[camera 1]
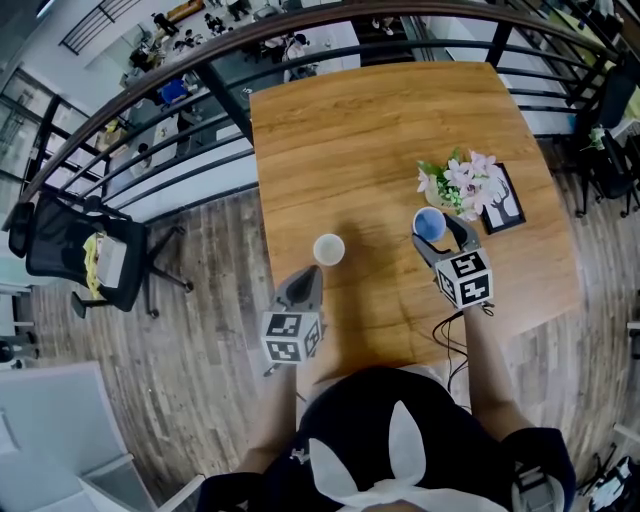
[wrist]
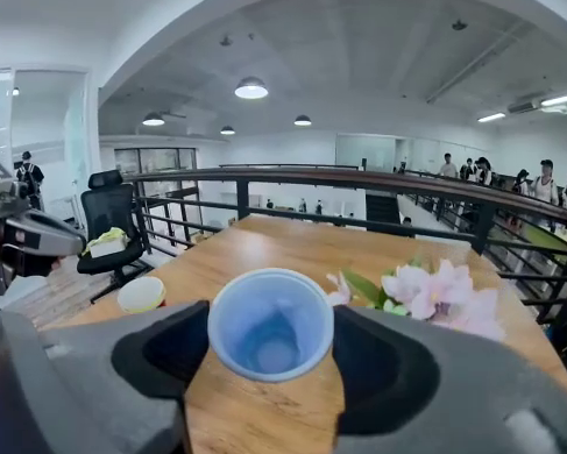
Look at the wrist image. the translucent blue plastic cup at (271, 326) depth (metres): 0.10
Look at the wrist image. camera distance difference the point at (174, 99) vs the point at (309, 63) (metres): 0.65
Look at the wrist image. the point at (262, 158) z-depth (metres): 6.35
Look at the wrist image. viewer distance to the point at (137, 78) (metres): 2.42
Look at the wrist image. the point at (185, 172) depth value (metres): 1.10
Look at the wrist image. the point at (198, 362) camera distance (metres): 0.07
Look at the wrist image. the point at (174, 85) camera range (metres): 3.21
